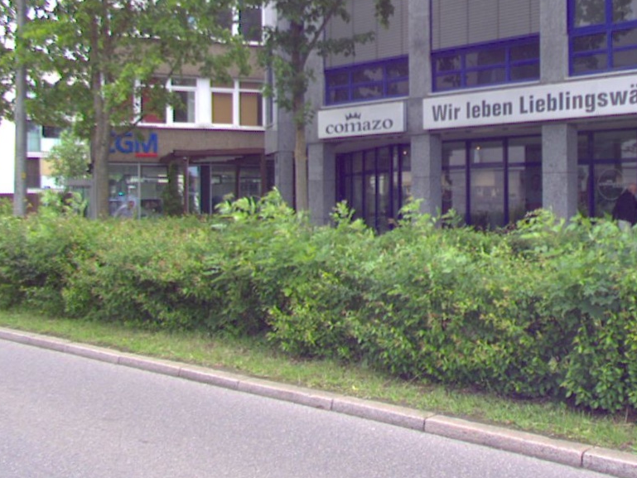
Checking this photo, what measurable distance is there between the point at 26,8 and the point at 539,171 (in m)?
15.7

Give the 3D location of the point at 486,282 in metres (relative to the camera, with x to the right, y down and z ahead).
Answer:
(1.30, 0.32, 6.24)

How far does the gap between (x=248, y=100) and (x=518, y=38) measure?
57.9ft

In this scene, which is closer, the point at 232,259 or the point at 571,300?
the point at 571,300

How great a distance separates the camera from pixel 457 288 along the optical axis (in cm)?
658

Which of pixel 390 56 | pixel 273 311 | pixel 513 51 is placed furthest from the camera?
pixel 390 56

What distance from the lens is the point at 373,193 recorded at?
2851cm

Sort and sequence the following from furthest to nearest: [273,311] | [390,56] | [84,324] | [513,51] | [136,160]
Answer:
[136,160] > [390,56] > [513,51] > [84,324] > [273,311]

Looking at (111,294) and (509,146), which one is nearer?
(111,294)

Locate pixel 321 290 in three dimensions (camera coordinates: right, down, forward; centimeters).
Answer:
(5, 46, 769)

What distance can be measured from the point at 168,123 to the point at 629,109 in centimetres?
2096

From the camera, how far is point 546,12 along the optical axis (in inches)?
654

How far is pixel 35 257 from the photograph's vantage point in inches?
453

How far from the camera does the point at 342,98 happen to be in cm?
2160

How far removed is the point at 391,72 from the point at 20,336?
40.4 feet

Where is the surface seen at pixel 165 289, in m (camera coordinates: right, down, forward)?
(-1.71, 0.55, 9.80)

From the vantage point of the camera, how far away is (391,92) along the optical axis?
2015 cm

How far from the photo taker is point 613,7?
15738 mm

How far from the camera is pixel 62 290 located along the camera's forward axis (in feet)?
36.3

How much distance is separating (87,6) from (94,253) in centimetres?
1232

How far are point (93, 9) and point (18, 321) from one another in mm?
11364

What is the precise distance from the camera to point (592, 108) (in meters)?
15.7
